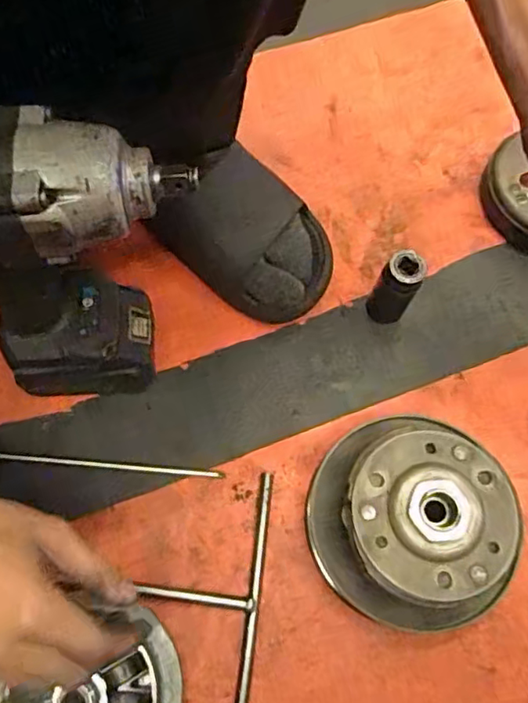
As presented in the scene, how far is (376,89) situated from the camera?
0.63 metres

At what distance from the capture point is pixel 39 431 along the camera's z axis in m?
0.47

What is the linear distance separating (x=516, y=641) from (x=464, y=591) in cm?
10.9

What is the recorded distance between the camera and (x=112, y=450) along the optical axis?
48.2 centimetres

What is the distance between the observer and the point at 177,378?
50.3 centimetres

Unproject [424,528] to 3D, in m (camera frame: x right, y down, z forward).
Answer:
(0.104, 0.116, 0.385)

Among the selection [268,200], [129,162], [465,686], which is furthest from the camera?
[268,200]

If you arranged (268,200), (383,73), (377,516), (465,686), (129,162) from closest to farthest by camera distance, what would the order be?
1. (129,162)
2. (377,516)
3. (465,686)
4. (268,200)
5. (383,73)

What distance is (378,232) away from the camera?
22.33 inches

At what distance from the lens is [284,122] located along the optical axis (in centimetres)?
60.8

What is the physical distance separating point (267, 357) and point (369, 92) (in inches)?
12.61

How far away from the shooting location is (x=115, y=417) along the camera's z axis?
0.49 meters

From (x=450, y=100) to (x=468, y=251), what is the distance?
0.18 meters

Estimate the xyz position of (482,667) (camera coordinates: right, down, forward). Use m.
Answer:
(0.162, 0.235, 0.440)

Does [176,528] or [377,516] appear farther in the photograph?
[176,528]

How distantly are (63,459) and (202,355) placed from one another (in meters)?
0.14

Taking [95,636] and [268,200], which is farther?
[268,200]

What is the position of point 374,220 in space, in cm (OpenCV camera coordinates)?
(10.5, -12.7, 57.0)

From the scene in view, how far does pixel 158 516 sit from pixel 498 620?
275 mm

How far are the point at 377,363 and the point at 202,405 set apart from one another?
16.0 cm

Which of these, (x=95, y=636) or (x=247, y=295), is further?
(x=247, y=295)

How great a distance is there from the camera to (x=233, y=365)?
515 mm

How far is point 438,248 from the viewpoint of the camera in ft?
1.86
